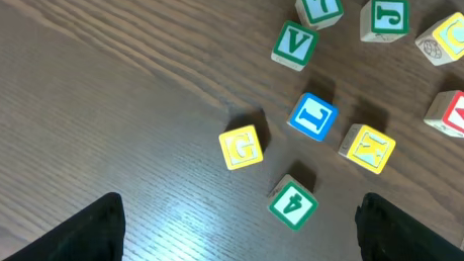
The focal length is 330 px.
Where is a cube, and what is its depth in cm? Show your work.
Location: (452, 36)
Edge pixels: (435, 24), (461, 56)
Span in pixels = √((461 − 435)² + (56 − 24)²) = 41 px
Physical span ≈ 3.3 cm
Depth = focal length × physical span ÷ span in pixels = 330 × 3.3 ÷ 41 = 26.6 cm
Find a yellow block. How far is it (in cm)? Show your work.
Location: (239, 141)
Edge pixels: (223, 152), (259, 142)
Span in pixels = √((259 − 223)² + (152 − 142)²) = 37 px
Physical span ≈ 3.0 cm
Depth = focal length × physical span ÷ span in pixels = 330 × 3.0 ÷ 37 = 26.8 cm
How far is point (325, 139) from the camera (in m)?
0.293
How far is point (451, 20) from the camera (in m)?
0.263
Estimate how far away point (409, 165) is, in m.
0.287
